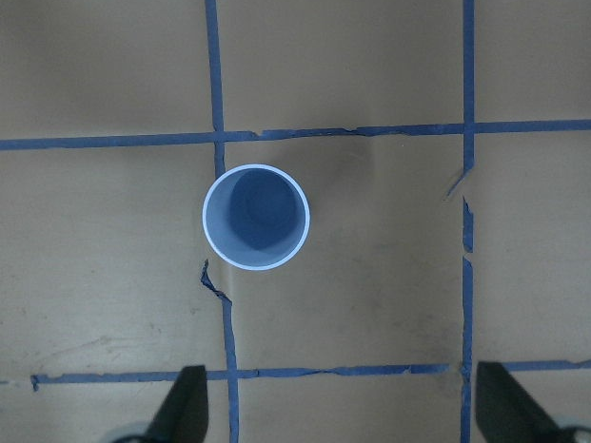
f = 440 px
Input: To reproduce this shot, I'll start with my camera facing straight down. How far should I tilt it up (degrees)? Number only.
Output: 9
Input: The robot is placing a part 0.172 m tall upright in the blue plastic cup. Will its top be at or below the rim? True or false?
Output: false
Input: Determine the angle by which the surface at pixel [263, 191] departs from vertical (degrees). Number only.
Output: 89
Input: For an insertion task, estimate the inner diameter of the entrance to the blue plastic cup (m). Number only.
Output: 0.070
